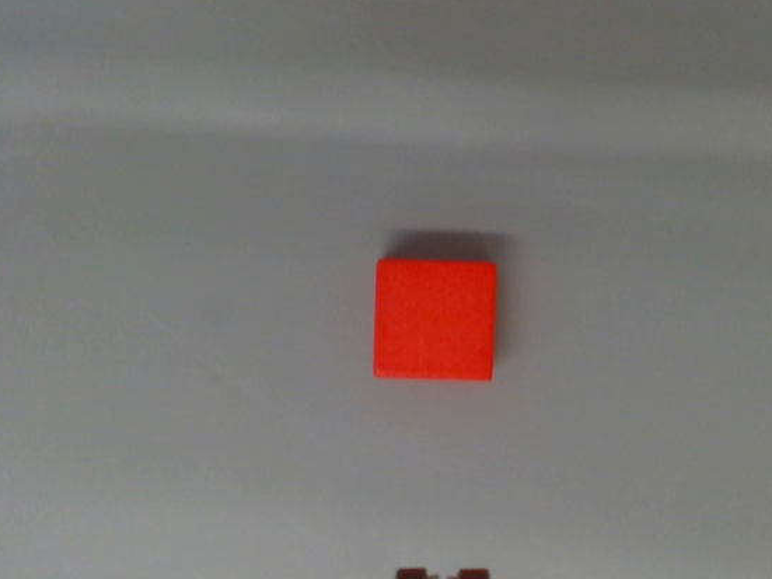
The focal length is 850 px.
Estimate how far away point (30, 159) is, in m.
0.332
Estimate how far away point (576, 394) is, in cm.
33.9
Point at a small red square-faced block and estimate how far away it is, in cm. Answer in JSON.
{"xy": [435, 306], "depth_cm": 31.6}
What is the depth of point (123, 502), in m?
0.341
